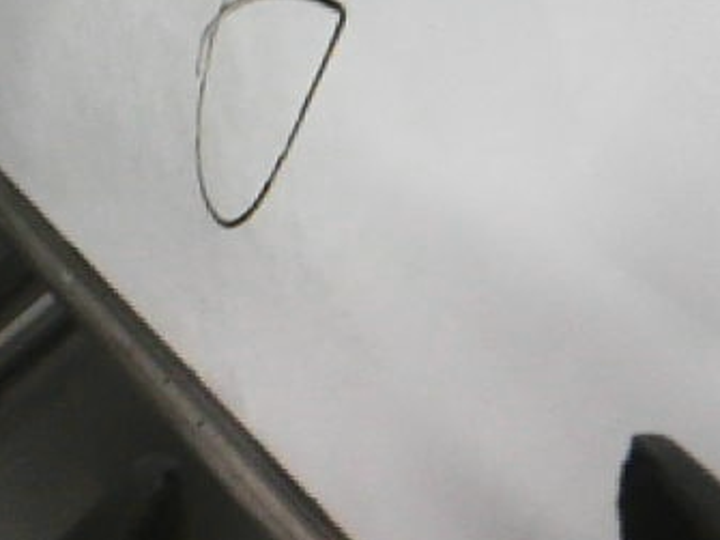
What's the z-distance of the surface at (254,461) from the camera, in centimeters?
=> 31.1 centimeters
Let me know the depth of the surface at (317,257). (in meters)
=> 0.280 meters
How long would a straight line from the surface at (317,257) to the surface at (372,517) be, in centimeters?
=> 7.0 centimeters
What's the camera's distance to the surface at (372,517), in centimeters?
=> 28.0 centimeters
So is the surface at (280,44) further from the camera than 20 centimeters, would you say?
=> Yes
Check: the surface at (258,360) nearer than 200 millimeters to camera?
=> No
